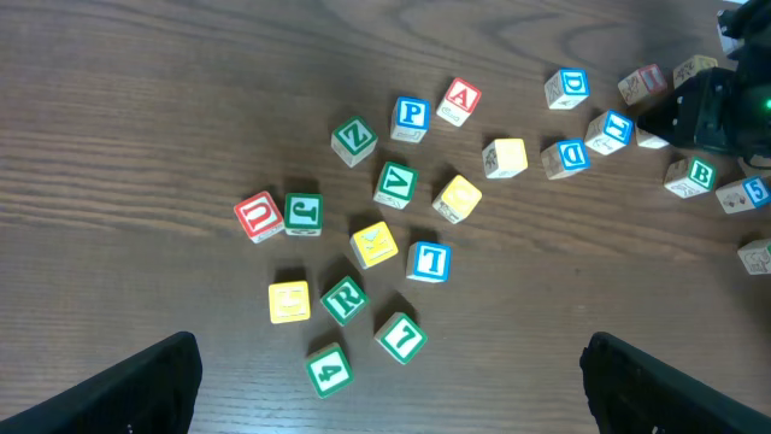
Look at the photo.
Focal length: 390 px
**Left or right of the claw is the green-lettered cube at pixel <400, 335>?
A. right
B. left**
A. right

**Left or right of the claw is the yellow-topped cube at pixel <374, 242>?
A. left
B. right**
A. left

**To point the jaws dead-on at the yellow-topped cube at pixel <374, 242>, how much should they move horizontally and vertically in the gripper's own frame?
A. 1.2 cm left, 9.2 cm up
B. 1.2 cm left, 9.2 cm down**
B. 1.2 cm left, 9.2 cm down

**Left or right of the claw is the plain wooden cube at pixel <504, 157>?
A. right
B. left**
A. right

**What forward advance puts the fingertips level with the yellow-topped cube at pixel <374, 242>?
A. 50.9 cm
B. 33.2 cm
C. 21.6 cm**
C. 21.6 cm

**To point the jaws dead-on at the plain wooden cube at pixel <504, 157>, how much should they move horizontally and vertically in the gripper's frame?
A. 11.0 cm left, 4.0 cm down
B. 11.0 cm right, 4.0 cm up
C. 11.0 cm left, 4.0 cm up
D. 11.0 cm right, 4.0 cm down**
D. 11.0 cm right, 4.0 cm down

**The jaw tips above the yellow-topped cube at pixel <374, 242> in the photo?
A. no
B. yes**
A. no

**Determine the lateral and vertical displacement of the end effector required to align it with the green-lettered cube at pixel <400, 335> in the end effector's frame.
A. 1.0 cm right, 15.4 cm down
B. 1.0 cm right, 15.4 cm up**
A. 1.0 cm right, 15.4 cm down

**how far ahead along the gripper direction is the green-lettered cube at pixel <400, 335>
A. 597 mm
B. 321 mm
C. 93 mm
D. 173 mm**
D. 173 mm

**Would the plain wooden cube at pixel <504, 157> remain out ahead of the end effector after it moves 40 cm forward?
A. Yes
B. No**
B. No

